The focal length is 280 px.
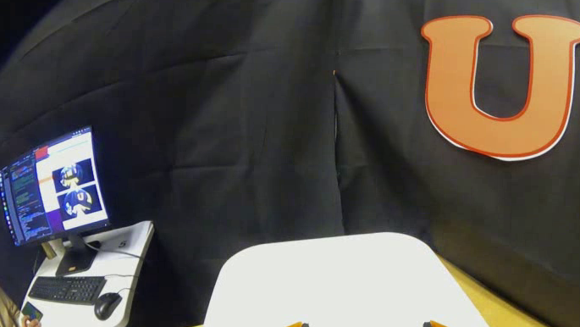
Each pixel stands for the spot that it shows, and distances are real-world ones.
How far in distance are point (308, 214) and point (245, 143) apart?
295 mm

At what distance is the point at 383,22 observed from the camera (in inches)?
21.08

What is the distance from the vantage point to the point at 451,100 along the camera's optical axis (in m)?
0.418

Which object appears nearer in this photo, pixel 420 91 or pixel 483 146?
pixel 483 146

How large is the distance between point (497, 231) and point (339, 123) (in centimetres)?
47.5

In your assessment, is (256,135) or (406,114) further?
(256,135)

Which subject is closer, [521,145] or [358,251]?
[358,251]

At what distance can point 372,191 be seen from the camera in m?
0.670

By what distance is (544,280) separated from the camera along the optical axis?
0.255 metres

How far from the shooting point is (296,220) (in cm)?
78.7

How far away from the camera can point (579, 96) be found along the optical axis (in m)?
0.198

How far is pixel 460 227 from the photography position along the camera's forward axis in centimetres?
43.5

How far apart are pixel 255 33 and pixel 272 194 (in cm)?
51.6

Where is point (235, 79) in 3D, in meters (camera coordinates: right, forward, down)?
(-0.158, 0.698, -0.260)

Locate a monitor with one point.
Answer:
(54, 187)

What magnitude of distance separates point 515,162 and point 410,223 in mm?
332

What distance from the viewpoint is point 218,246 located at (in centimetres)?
86.6

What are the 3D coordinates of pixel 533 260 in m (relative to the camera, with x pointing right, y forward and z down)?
(0.388, 0.277, 0.163)
